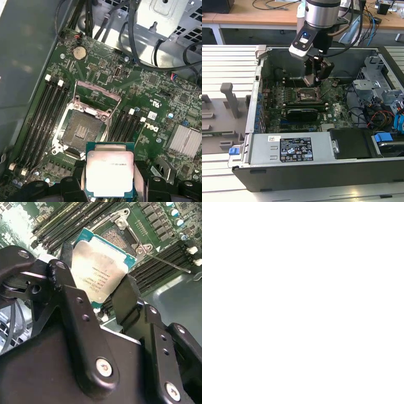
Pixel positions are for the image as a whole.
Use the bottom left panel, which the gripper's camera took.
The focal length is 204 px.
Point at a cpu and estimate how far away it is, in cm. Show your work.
Position in the image: (101, 268)
Endpoints: (73, 248), (117, 285)
Size in pixels = sqrt((117 - 73)**2 + (285 - 248)**2) = 57 px
True size ~ 4.3 cm
Distance = focal length * true size / size in pixels = 204 * 4.3 / 57 = 15.4 cm
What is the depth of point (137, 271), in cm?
28.0
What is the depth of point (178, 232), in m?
0.257
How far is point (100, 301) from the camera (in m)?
0.159
